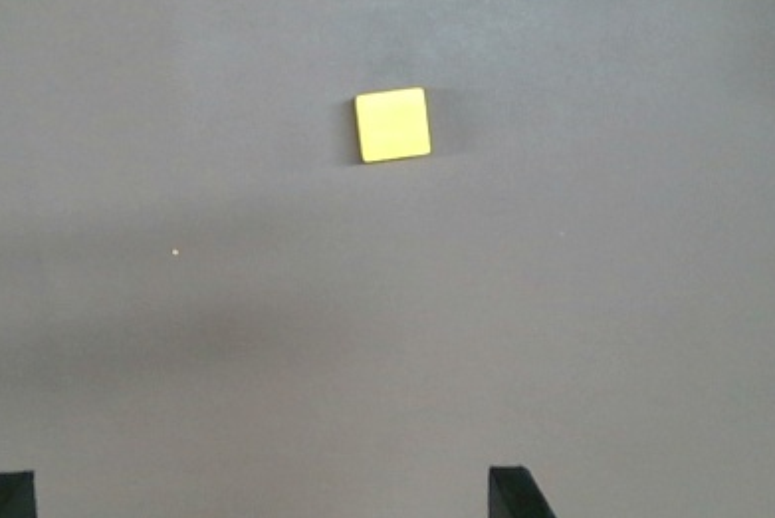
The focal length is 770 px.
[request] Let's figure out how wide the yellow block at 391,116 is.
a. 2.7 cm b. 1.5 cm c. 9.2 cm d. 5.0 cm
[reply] d
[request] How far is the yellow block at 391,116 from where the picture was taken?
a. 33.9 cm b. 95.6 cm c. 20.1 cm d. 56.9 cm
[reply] d
